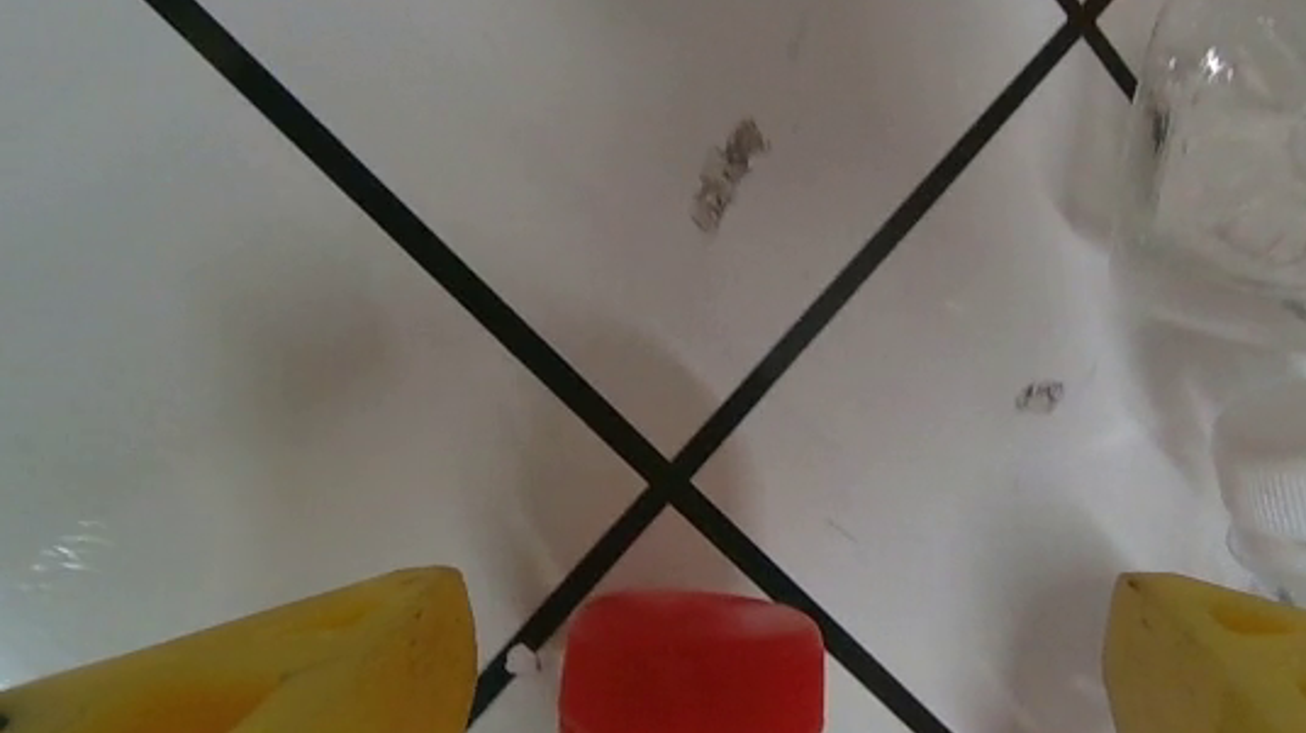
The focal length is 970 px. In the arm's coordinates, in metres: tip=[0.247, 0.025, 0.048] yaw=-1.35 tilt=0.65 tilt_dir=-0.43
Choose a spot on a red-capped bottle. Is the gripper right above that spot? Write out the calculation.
Red-capped bottle: at (690, 704)
Going straight down, the gripper lands at: (663, 529)
Gap right in the image ≈ -0.007 m, ignoring height (the point only appears right of the landing spot because of the viewpoint)
Gap up in the image ≈ -0.011 m
Image right, in the arm's axes = (cos(yaw), sin(yaw)) = (cos(-1.35), sin(-1.35)) = (0.219, -0.976)
Image up, in the arm's axes = (-sin(yaw), cos(yaw)) = (0.976, 0.219)
Move = gap right × image right + gap up × image up = -0.007 × (0.219, -0.976) + (-0.011) × (0.976, 0.219) = (-0.012, 0.004) m
New position = tip + move = (0.247, 0.025) + (-0.012, 0.004) = (0.235, 0.029) m
Length of the move = √((-0.012)² + 0.004²) = 0.013 m
Lined up (within 0.02 m)? 0.013 < 0.02, so yes
